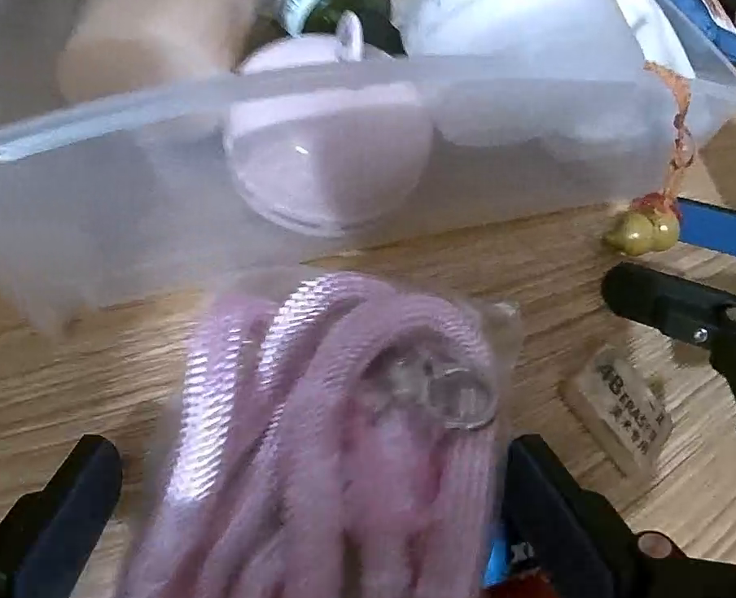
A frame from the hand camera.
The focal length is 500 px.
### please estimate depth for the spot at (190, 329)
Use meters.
Depth: 0.131 meters.

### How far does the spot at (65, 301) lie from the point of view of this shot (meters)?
Maybe 0.115 meters.

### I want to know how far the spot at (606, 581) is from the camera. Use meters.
Around 0.065 meters.

